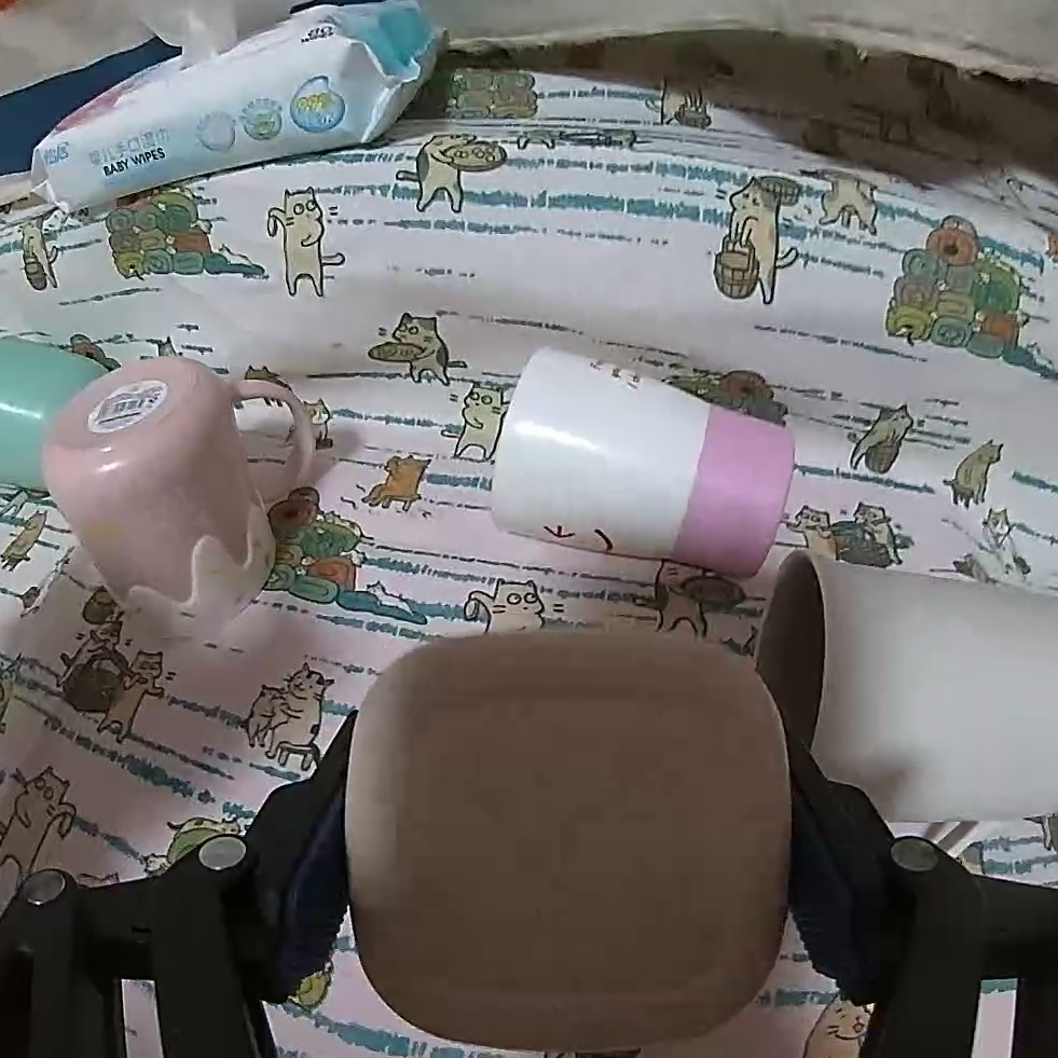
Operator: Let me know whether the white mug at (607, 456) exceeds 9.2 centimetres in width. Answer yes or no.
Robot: no
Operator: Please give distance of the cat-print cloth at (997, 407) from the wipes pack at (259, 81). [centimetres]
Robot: 38.0 centimetres
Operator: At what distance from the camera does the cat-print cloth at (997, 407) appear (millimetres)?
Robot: 282 millimetres
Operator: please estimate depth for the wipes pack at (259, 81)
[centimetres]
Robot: 20.8 centimetres
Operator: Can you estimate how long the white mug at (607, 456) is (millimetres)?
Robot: 105 millimetres
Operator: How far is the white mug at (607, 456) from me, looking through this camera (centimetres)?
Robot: 23.6 centimetres
